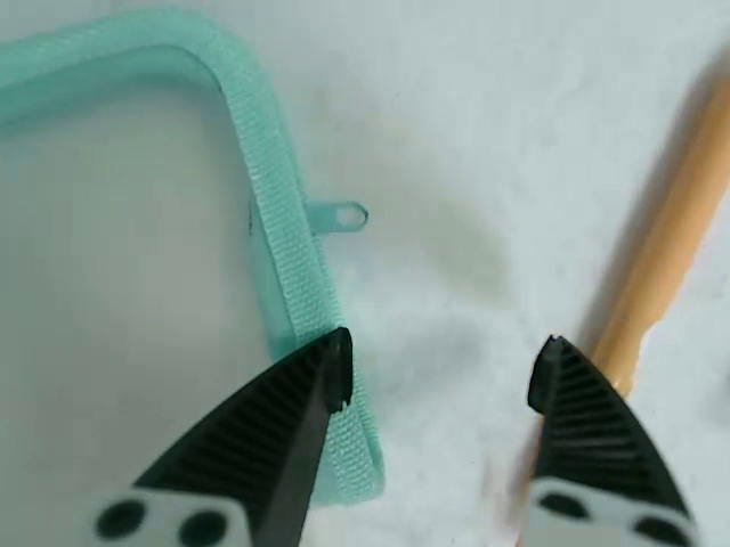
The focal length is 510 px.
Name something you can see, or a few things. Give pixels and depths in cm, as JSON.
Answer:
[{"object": "teal zipper tape", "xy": [291, 252], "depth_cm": 13.4}, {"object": "tan-orange stick", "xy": [673, 228], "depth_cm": 14.0}]

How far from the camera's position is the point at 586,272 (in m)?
0.149

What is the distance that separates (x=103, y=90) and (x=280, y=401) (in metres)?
0.095

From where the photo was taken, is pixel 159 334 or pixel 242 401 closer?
pixel 242 401

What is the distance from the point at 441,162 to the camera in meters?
0.143

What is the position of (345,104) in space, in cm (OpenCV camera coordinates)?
(-0.9, -4.7, 14.1)

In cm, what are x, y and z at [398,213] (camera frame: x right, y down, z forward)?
(0.6, -1.7, 14.6)

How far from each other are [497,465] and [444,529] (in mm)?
28

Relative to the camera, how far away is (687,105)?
0.459ft

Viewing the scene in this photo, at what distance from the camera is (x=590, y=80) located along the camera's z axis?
0.138 m

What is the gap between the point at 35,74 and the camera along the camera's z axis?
13.1cm

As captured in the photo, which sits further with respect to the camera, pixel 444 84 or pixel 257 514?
pixel 444 84

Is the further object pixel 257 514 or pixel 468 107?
pixel 468 107

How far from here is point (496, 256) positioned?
0.148 meters

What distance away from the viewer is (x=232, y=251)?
5.74 inches

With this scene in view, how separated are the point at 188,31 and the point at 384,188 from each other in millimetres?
62

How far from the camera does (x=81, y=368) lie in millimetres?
156

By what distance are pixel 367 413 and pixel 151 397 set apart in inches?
2.62
